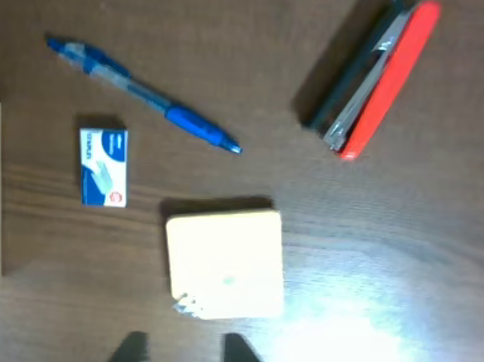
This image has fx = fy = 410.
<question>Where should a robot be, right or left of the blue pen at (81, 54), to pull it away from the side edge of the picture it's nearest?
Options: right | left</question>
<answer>right</answer>
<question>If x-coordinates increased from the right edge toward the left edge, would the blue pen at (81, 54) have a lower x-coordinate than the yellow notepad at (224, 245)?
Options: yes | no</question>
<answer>no</answer>
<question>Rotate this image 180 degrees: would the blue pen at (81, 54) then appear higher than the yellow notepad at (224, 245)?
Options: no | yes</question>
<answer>no</answer>
